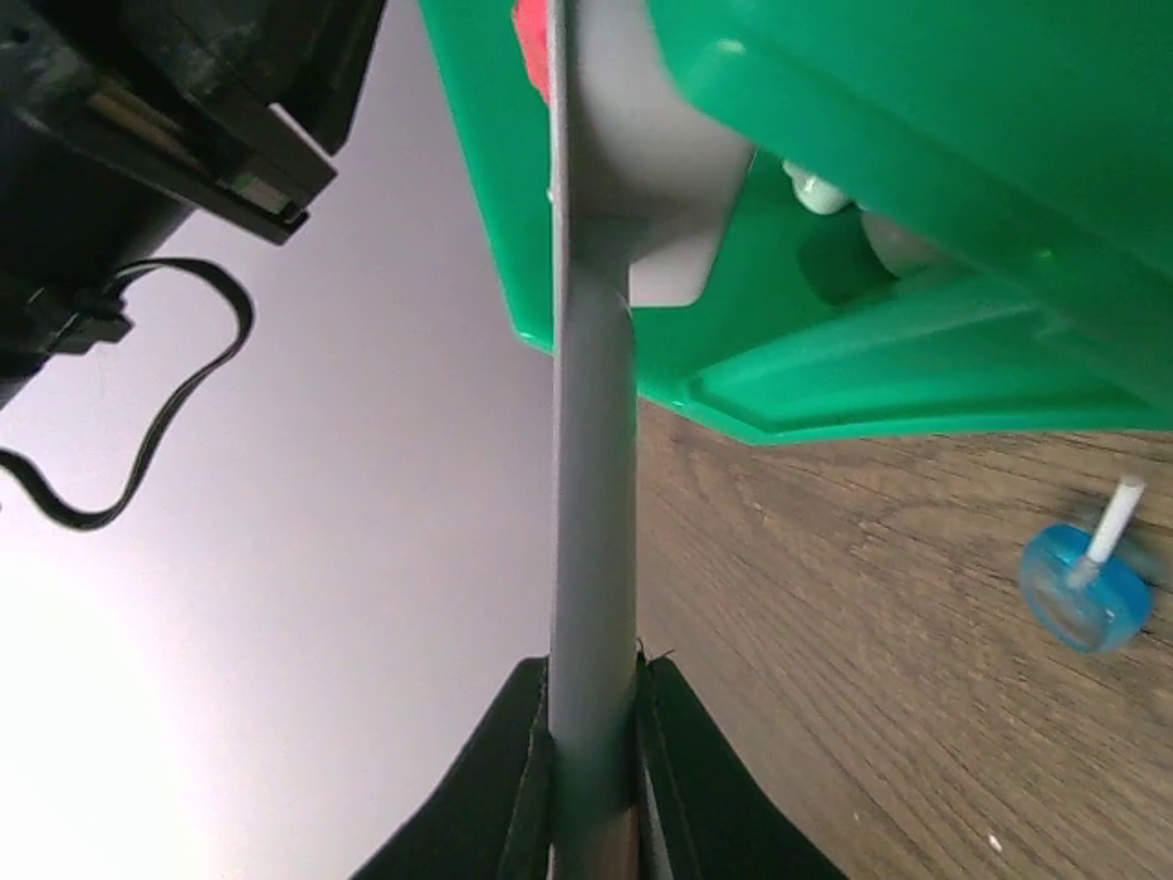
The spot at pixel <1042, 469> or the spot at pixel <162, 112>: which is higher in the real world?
The one that's higher is the spot at pixel <162, 112>.
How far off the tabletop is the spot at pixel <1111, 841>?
Measured up from the tabletop, the spot at pixel <1111, 841> is at 0.0 cm.
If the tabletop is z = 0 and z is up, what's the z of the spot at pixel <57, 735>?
The spot at pixel <57, 735> is 42.8 cm above the tabletop.
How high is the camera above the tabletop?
The lens's height over the tabletop is 10.5 cm.
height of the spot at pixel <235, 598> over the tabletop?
Measured up from the tabletop, the spot at pixel <235, 598> is at 27.5 cm.
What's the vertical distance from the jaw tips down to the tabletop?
The fingertips are 9.4 cm off the tabletop.
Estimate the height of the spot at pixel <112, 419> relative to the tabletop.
Relative to the tabletop, the height of the spot at pixel <112, 419> is 30.4 cm.
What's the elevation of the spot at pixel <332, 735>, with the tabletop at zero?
Measured up from the tabletop, the spot at pixel <332, 735> is at 25.0 cm.
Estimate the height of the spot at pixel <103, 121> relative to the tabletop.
Measured up from the tabletop, the spot at pixel <103, 121> is at 14.0 cm.
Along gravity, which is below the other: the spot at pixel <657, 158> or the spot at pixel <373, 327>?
Of the spot at pixel <657, 158> and the spot at pixel <373, 327>, the spot at pixel <657, 158> is lower.
